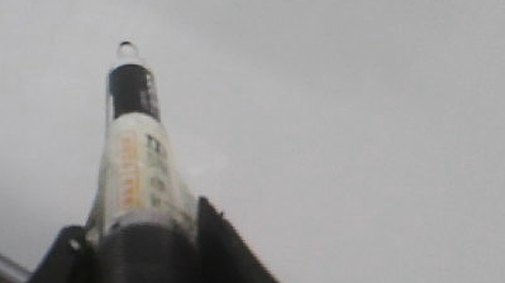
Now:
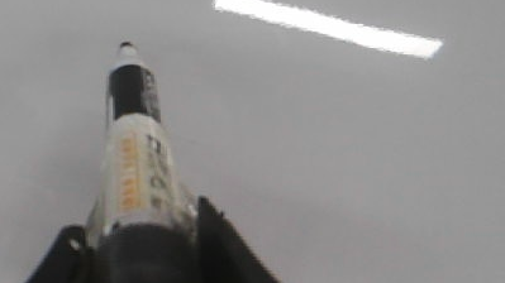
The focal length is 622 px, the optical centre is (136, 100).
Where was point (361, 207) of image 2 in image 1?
[473, 27]
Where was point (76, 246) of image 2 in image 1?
on the gripper
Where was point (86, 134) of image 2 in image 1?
out of view
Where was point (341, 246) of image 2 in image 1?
[447, 55]
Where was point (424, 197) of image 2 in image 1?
out of view
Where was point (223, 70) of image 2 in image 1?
out of view
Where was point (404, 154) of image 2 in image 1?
out of view
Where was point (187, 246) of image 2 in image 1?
on the gripper
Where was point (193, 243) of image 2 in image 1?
on the gripper
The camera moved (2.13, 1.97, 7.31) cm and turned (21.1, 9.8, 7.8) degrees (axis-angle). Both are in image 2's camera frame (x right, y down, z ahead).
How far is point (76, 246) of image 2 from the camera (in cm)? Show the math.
Same point in image 1: it moves with the camera, so can't triangulate
Depth ≈ 10.1 cm
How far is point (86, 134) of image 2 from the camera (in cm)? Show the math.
Same point in image 1: out of view, so can't triangulate
Depth ≈ 25.8 cm
